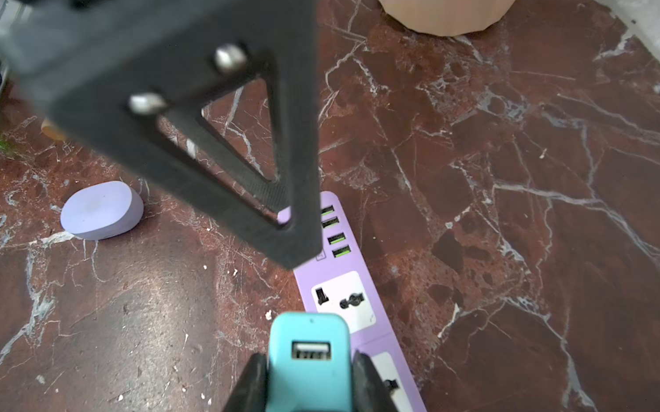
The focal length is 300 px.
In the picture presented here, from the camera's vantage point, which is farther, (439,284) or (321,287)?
(439,284)

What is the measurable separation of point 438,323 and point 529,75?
0.255m

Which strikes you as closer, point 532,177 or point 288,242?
point 288,242

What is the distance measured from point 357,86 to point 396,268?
0.180 meters

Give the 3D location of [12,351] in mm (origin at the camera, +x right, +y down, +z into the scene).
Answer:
(-242, 104, 210)

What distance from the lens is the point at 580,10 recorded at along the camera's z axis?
0.354 metres

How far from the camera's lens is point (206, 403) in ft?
0.661

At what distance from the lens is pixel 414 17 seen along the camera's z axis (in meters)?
0.325

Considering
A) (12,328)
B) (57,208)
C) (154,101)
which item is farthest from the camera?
(57,208)

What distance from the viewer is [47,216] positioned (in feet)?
0.829

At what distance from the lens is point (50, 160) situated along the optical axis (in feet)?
0.904

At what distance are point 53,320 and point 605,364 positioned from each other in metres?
0.401

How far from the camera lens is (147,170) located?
69mm

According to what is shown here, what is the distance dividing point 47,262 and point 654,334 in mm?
465

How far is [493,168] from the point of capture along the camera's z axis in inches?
10.82

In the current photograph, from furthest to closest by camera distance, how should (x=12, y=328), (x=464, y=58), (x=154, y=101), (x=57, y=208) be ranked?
1. (x=464, y=58)
2. (x=57, y=208)
3. (x=12, y=328)
4. (x=154, y=101)

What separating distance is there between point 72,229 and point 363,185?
0.242m

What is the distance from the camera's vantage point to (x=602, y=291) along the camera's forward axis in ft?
0.772

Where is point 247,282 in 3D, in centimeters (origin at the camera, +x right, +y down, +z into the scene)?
(-6.6, 5.7, 23.3)

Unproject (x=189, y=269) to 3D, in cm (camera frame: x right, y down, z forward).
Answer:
(-11.6, 4.8, 23.6)

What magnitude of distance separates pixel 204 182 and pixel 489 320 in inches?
8.86

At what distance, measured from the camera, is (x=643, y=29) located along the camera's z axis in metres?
0.345
